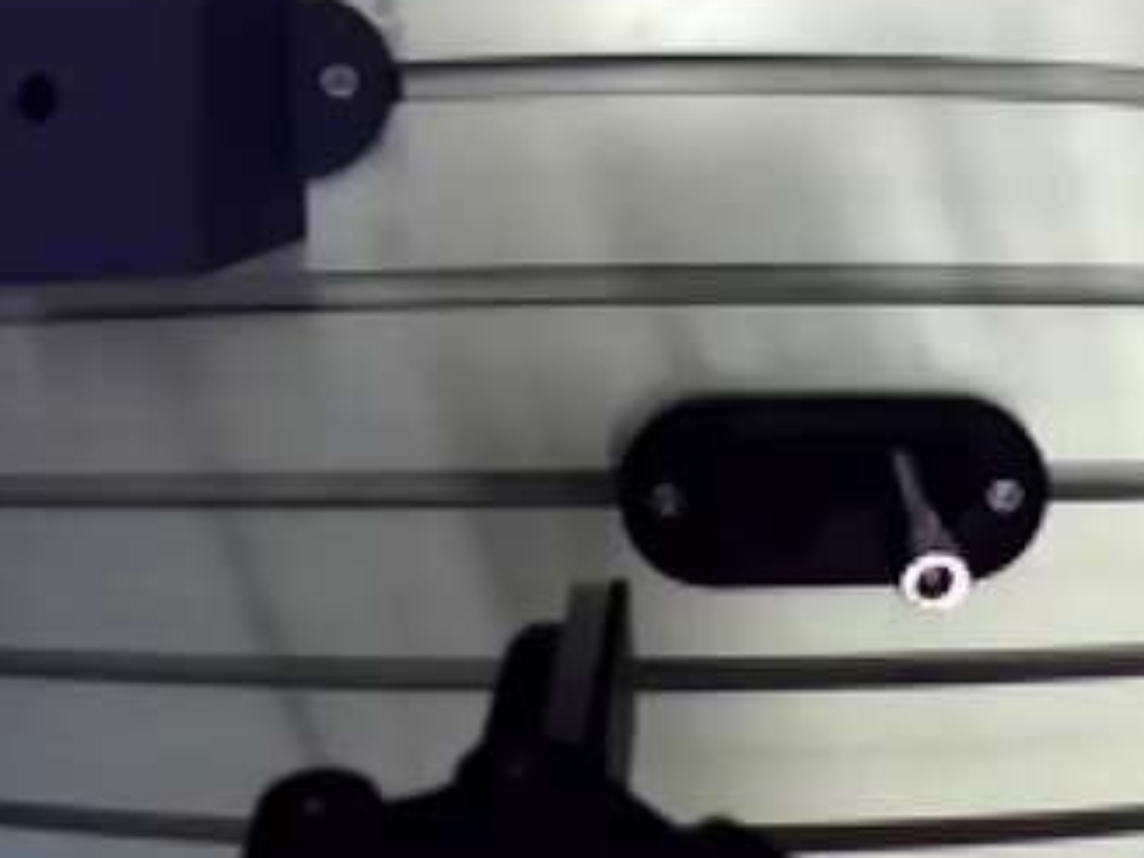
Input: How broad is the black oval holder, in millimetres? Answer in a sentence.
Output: I'd estimate 46 mm.
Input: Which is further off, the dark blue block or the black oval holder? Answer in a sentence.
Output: That would be the black oval holder.
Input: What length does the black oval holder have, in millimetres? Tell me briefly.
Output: 104 mm.
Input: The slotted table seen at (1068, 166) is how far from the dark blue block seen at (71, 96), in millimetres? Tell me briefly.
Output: Close to 224 mm.
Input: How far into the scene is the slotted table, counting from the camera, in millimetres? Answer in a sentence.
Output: The camera is 312 mm from the slotted table.
